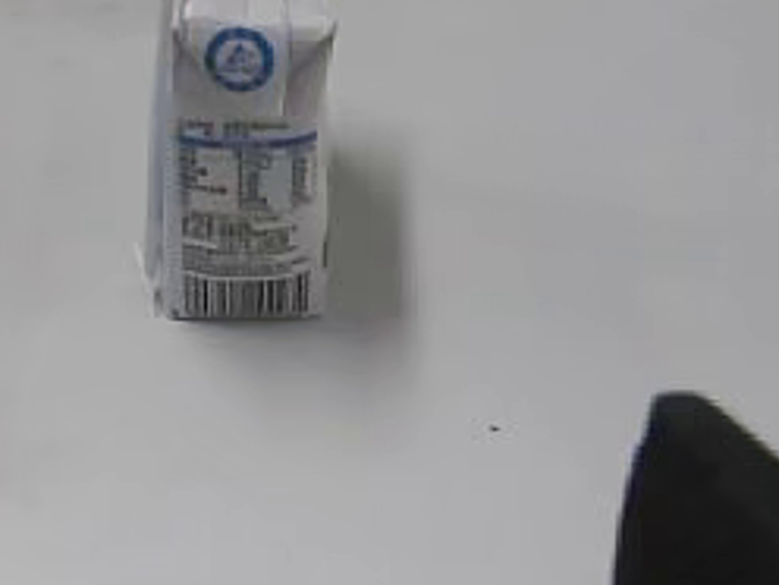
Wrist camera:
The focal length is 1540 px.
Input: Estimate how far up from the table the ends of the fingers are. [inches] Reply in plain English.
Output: The tips are 8.2 inches up.
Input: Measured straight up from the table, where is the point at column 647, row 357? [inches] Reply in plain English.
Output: Its height is 0.0 inches.
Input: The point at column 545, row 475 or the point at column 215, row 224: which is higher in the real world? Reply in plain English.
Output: It's the point at column 215, row 224.
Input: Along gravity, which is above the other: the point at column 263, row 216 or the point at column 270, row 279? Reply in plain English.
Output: The point at column 263, row 216 is higher.
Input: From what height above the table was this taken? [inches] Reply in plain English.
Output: The camera is at 12.5 inches.
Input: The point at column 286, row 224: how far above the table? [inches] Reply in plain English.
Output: It's 1.6 inches up.
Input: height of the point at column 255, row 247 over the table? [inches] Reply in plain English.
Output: It's 1.3 inches up.
